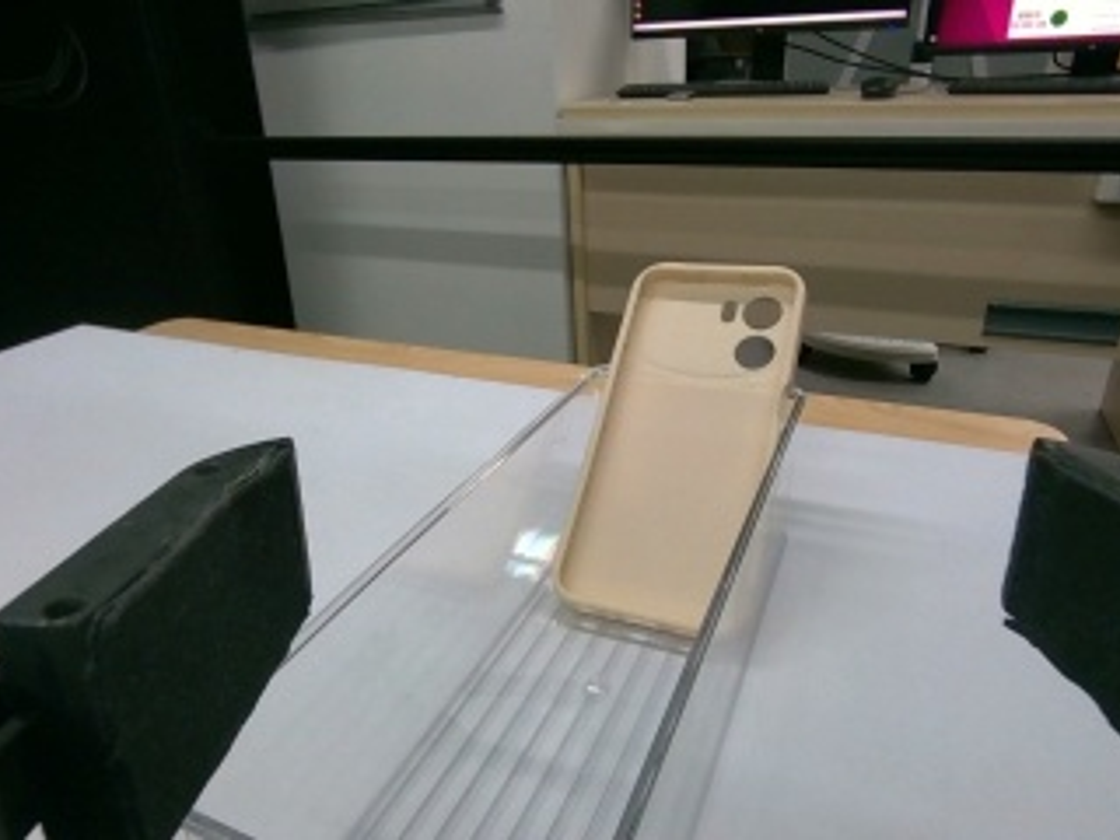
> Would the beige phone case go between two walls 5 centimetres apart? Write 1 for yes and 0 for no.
0
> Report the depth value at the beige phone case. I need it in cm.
Around 32.8 centimetres.
